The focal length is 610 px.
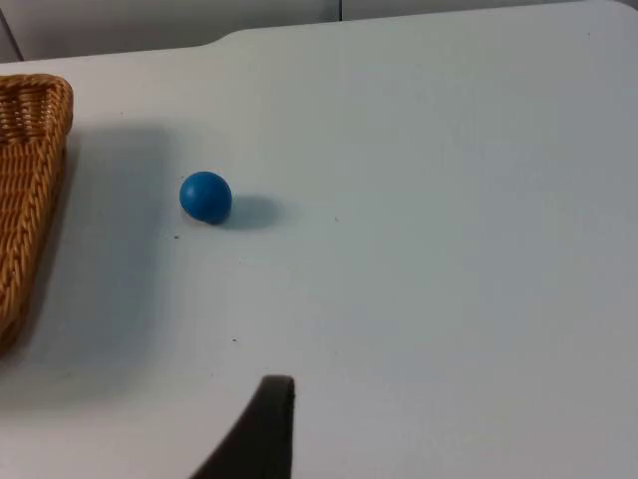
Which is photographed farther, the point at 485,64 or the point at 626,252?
the point at 485,64

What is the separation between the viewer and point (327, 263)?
48.6 cm

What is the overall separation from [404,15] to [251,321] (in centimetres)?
50.8

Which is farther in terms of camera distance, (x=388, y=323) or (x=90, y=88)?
(x=90, y=88)

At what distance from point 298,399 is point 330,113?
12.71 inches

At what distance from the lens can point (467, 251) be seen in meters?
0.489

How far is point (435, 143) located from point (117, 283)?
0.316 m

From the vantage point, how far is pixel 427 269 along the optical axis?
1.568ft

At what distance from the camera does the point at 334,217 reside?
521 millimetres

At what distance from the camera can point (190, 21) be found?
750mm

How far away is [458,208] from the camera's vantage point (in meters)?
0.522

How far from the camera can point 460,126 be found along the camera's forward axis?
597mm

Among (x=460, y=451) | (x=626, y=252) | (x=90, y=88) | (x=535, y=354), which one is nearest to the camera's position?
(x=460, y=451)

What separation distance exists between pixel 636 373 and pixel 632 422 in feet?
0.124

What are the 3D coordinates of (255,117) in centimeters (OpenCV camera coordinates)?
(-6.4, -14.2, 62.0)

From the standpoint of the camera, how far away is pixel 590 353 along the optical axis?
422 mm

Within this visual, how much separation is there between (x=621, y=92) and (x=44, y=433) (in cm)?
60.5

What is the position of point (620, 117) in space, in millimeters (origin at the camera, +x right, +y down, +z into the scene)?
(293, -136, 595)

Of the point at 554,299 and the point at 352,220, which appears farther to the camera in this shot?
the point at 352,220

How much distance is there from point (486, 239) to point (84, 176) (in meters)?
0.367

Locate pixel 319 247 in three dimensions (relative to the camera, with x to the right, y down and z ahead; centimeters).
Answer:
(0.1, -0.7, 49.8)

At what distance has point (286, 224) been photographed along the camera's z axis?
20.40 inches

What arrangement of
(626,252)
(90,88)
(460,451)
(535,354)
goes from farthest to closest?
(90,88) → (626,252) → (535,354) → (460,451)
